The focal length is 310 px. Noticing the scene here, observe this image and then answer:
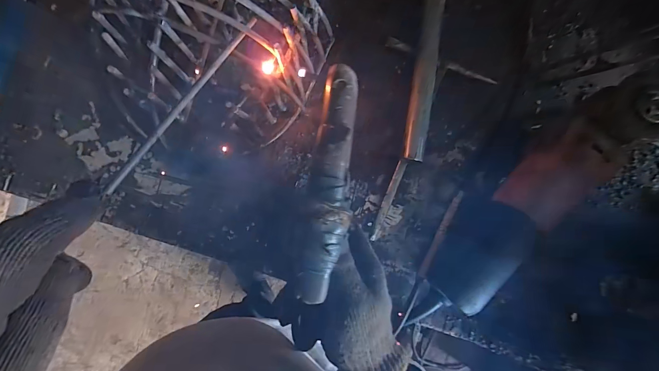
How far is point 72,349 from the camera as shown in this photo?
115.0 centimetres

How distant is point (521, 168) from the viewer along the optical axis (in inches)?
12.19

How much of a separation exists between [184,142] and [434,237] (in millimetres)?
290

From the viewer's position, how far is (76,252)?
3.732ft

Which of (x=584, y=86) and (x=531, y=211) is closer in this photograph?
(x=531, y=211)

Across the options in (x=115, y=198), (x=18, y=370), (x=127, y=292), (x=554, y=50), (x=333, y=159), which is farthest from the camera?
(x=127, y=292)

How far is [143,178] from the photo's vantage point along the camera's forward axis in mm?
330

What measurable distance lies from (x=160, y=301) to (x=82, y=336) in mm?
311

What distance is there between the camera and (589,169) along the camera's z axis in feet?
0.947

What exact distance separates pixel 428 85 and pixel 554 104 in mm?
160

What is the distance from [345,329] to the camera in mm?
237

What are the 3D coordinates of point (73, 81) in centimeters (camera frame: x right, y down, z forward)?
(-27.0, -10.9, 32.7)

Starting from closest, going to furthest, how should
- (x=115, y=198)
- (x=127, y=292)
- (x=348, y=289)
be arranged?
(x=348, y=289), (x=115, y=198), (x=127, y=292)

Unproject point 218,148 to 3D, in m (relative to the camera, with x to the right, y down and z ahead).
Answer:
(-0.121, -0.040, 0.338)

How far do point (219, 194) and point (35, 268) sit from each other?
0.648 feet

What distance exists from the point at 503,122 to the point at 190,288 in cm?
120.0

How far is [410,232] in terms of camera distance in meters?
0.348

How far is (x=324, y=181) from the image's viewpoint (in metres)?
0.209

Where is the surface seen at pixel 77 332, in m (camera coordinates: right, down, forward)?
(-0.947, 0.552, 1.166)

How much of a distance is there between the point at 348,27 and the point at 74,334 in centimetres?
147.3

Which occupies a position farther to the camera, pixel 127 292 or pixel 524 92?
pixel 127 292

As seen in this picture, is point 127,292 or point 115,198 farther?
point 127,292

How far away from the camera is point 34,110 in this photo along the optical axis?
0.325 metres
